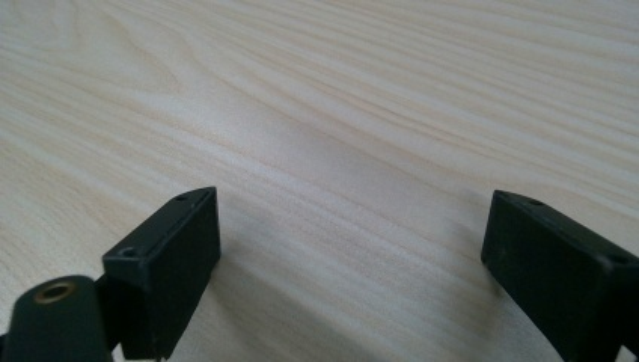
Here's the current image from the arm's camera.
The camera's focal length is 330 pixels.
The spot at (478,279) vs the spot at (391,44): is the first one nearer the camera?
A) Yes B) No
A)

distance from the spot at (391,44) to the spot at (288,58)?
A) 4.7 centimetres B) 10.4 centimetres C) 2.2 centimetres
A)

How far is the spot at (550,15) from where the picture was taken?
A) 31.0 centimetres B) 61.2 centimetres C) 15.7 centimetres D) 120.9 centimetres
C)

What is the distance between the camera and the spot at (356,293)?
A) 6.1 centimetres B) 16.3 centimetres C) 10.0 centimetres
C)

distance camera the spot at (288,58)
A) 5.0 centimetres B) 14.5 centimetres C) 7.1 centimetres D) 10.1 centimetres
B)

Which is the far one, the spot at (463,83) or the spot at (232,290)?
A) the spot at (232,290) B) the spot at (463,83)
B)

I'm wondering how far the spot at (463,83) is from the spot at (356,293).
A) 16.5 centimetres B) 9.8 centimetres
B)

